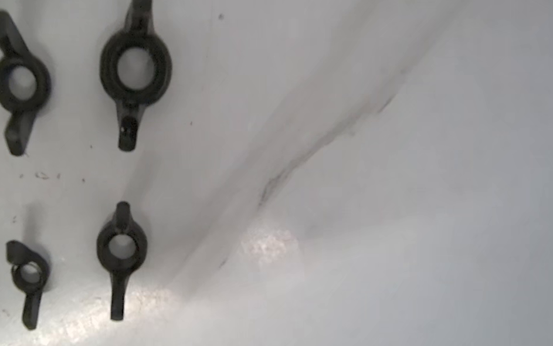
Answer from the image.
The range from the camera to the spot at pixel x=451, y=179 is fourteen centimetres.
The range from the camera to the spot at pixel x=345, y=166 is thirteen centimetres.
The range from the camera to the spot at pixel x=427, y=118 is fourteen centimetres.
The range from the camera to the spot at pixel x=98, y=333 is twelve centimetres.
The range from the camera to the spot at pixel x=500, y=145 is fifteen centimetres.
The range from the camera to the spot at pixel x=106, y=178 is eleven centimetres.
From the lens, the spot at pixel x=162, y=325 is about thirteen centimetres away.
